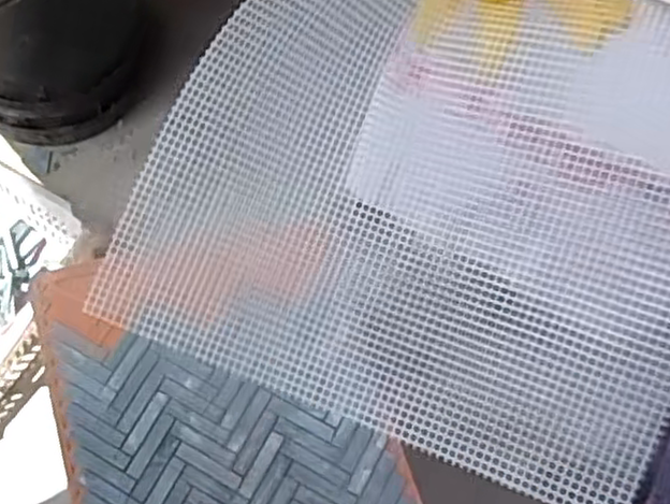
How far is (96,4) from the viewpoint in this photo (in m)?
1.118

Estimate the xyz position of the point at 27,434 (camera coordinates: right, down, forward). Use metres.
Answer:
(-0.454, 0.269, 1.065)

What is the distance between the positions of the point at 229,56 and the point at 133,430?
417 millimetres

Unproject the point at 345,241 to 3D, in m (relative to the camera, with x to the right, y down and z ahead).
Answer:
(0.002, -0.006, 0.427)

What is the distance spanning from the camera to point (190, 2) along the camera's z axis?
1.321 meters

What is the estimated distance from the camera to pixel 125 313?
15.33 inches

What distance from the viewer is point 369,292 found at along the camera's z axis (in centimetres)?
42.8

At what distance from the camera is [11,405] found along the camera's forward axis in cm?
108.5

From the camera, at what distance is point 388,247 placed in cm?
43.0

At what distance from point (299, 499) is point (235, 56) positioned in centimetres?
43.7

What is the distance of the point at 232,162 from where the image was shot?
15.89 inches

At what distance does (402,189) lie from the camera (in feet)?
1.407

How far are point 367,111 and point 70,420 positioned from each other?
0.430 m

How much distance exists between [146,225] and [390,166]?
133mm

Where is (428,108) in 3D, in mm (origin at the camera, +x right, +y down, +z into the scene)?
(44, -74, 420)

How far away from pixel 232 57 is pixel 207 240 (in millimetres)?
95

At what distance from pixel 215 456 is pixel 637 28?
46.7 cm

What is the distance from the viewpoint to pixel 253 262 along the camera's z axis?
16.30 inches
